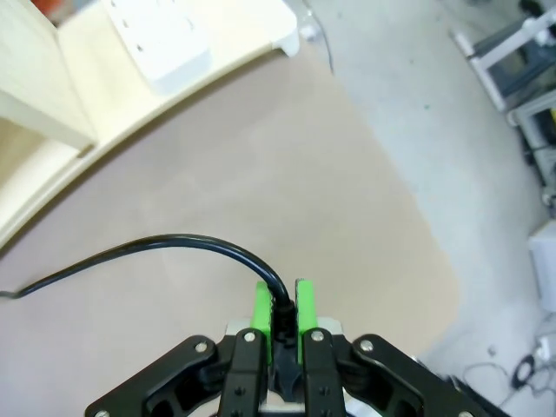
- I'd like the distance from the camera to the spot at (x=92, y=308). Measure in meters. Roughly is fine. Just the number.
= 0.32
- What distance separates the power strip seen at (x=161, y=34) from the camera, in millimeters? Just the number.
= 249
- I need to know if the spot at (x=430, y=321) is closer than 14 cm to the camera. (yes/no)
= no
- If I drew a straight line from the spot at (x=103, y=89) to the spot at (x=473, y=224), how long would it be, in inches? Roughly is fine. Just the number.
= 61
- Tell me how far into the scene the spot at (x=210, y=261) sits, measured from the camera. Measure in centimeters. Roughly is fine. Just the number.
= 34
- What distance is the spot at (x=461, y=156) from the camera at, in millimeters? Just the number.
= 1351
